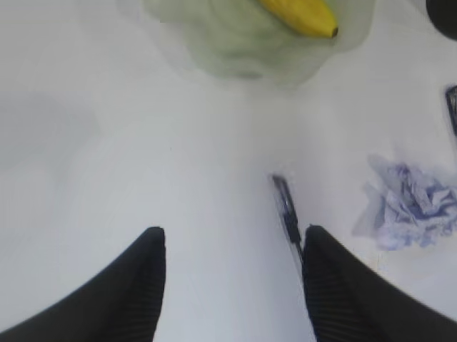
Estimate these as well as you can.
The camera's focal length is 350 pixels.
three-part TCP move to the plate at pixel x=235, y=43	Right by 0.003m, up by 0.055m, forward by 0.267m.
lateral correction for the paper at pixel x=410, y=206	Right.
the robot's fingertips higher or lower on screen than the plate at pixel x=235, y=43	Lower.
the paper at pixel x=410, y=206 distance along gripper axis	0.188m.
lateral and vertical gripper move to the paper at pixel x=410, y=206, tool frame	Right by 0.164m, down by 0.085m.
